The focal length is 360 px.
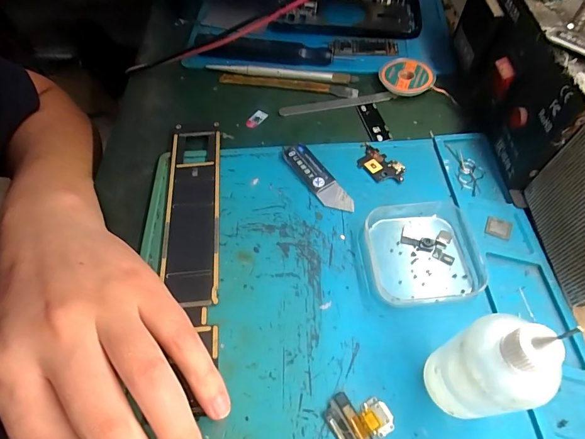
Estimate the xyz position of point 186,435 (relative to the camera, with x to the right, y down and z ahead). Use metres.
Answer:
(-0.045, 0.091, 0.154)

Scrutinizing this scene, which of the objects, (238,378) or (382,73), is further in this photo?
(382,73)

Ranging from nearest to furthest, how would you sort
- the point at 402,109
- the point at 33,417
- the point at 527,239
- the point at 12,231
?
the point at 33,417 < the point at 12,231 < the point at 527,239 < the point at 402,109

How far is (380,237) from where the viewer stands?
0.762 feet

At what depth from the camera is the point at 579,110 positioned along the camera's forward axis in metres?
0.182

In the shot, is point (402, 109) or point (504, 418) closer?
point (504, 418)

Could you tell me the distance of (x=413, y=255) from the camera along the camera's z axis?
0.740ft

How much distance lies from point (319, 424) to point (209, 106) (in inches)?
9.73

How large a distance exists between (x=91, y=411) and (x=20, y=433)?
30mm

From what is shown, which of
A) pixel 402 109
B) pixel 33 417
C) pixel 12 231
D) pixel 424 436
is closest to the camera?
pixel 33 417

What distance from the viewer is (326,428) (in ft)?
0.584

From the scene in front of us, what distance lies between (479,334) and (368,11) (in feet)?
1.101

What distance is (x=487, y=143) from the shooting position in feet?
0.855

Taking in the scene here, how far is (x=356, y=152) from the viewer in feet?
0.887

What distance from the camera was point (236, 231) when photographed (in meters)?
0.239

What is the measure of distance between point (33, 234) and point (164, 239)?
0.069 m

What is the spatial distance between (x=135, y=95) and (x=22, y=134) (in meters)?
0.090

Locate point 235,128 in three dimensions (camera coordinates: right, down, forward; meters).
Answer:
(-0.046, -0.073, 0.290)

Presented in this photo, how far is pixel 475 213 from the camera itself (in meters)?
0.236

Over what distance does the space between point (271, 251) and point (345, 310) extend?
5.9 centimetres

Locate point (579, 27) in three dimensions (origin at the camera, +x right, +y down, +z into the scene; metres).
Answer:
(0.158, -0.106, 0.200)

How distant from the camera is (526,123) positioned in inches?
8.63
